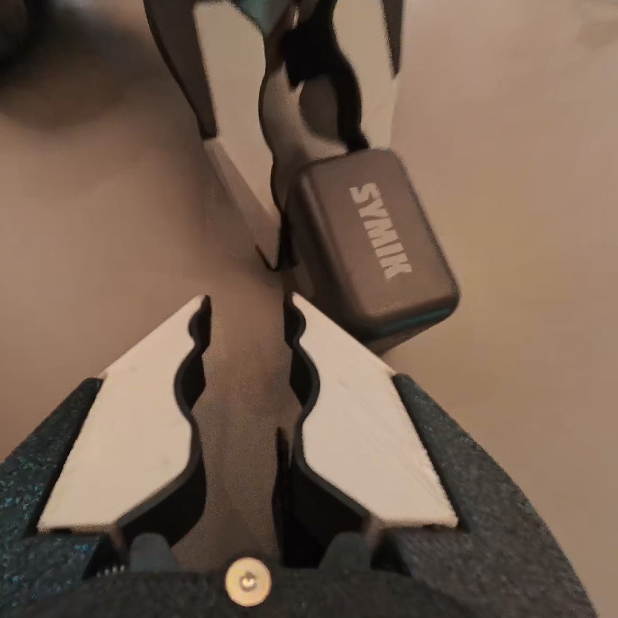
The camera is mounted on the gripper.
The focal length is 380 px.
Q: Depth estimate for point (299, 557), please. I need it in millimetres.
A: It's about 164 millimetres away.
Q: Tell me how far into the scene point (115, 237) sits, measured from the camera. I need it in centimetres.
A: It's 20.0 centimetres away.
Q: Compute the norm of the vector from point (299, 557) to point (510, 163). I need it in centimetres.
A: ~23.8 centimetres
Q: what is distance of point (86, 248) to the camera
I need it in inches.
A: It's roughly 7.7 inches from the lens.
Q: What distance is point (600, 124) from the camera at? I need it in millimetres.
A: 260 millimetres from the camera.
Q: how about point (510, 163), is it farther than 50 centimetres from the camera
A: No
